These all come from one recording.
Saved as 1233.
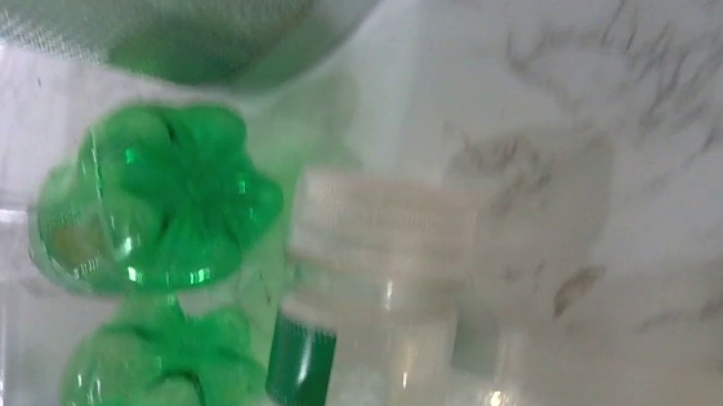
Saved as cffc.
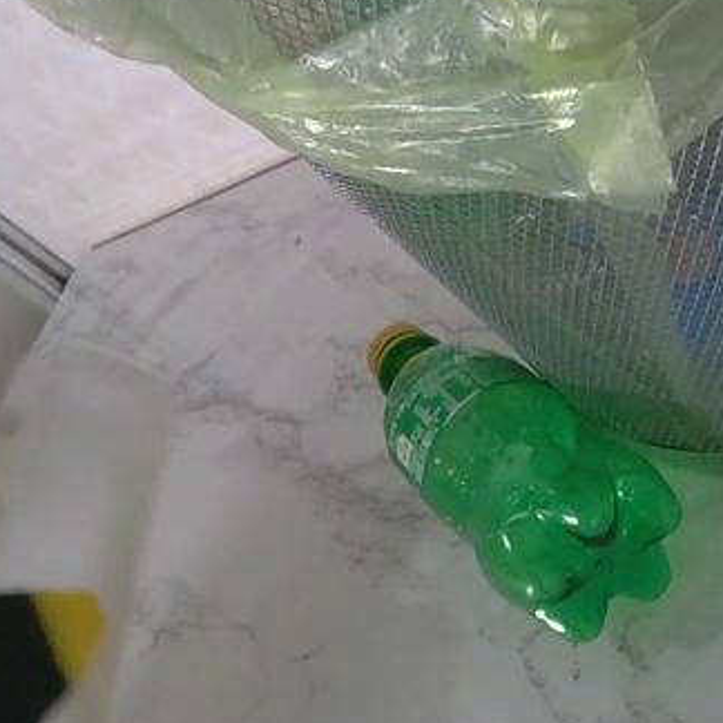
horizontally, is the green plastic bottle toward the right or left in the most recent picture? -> right
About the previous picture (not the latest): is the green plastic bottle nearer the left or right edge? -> left
